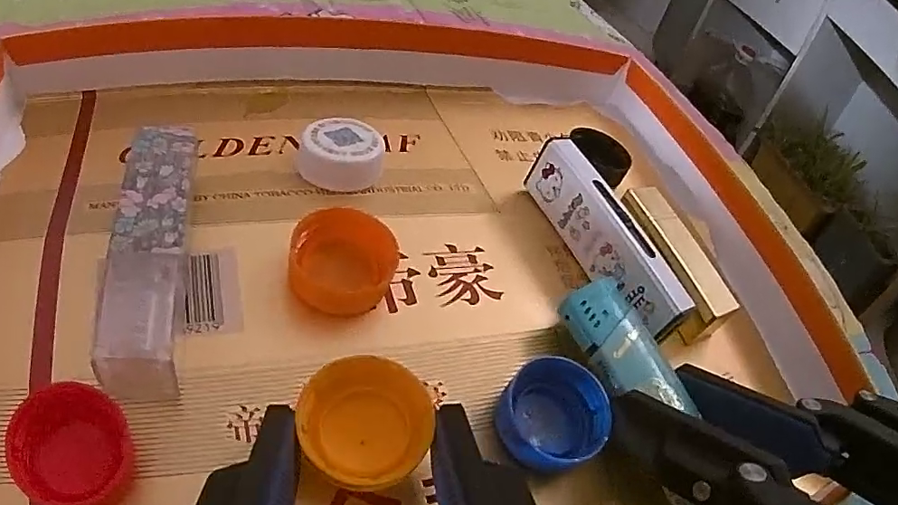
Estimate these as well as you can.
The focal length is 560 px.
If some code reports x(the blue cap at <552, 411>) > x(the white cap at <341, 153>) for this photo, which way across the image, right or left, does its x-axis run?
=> right
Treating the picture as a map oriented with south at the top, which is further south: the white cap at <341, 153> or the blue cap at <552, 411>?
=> the white cap
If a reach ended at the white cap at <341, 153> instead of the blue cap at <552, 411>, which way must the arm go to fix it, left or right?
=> right
